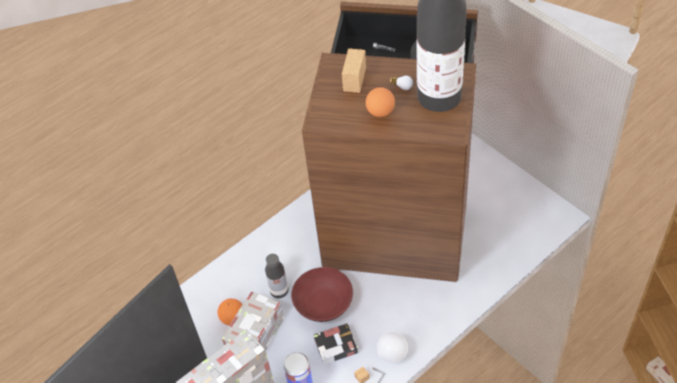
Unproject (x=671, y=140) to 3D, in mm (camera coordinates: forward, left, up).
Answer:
(3521, -1276, 197)

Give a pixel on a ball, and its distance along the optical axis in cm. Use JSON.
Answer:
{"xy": [380, 102], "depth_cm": 176.4}

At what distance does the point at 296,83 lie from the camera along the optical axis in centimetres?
384.2

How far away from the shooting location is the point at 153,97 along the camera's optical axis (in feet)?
12.62

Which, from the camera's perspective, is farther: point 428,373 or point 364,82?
point 428,373

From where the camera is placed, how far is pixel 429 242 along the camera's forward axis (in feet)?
6.62

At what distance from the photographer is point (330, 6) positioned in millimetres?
4123

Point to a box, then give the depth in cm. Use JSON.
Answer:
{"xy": [256, 319], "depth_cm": 202.1}

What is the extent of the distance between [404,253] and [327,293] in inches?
8.14

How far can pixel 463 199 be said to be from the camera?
188.5cm

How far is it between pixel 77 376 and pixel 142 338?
148 mm

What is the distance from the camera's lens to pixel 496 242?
2.19 meters

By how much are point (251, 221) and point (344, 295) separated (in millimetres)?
1354

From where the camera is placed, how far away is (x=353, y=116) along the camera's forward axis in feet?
5.95

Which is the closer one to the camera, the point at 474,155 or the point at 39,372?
the point at 474,155

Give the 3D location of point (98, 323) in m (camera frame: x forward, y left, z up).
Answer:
(3.189, 0.832, -0.458)

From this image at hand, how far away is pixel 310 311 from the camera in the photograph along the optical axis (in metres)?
2.10

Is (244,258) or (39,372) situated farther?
(39,372)

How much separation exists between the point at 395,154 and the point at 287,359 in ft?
1.56
